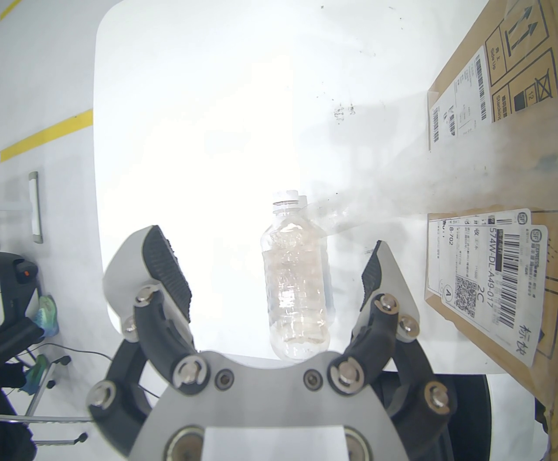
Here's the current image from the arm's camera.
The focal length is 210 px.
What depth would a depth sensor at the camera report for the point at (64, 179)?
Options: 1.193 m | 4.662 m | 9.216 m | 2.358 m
1.193 m
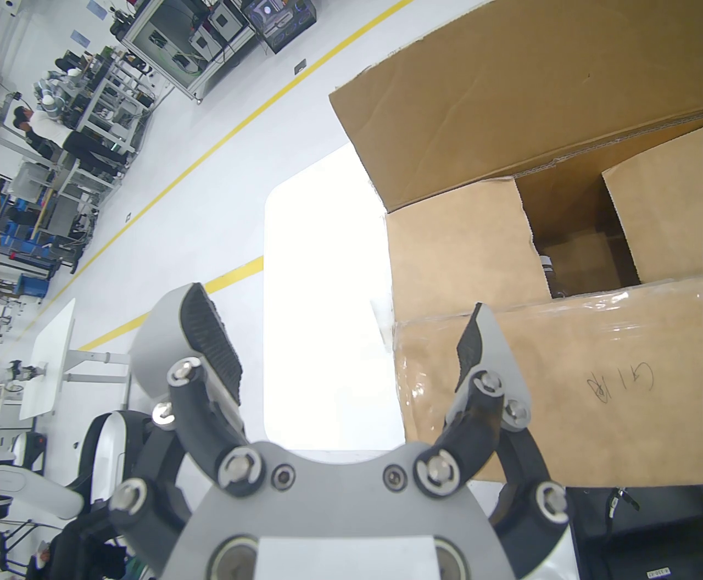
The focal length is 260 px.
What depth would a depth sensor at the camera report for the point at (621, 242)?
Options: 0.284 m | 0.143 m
0.284 m
